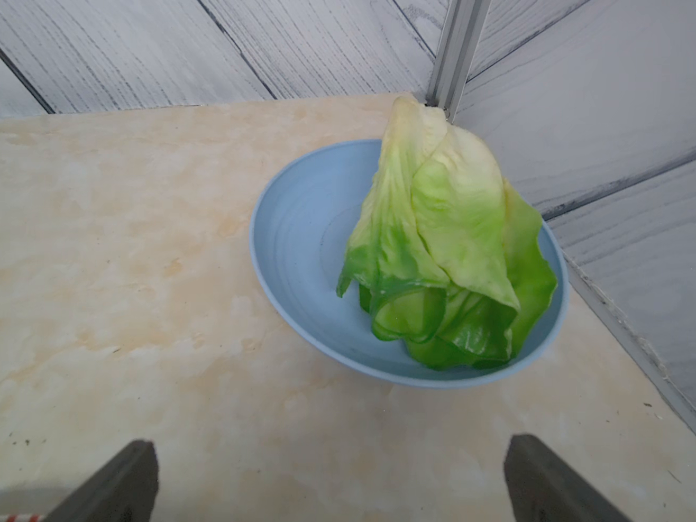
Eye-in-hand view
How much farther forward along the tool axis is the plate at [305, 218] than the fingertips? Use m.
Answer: 0.157 metres
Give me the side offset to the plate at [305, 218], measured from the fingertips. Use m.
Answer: left 0.016 metres
